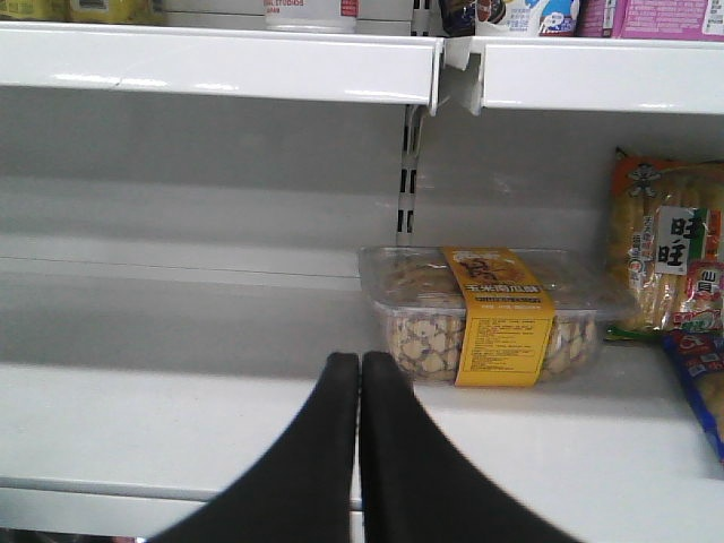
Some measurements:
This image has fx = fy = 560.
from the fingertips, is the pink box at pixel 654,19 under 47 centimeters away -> yes
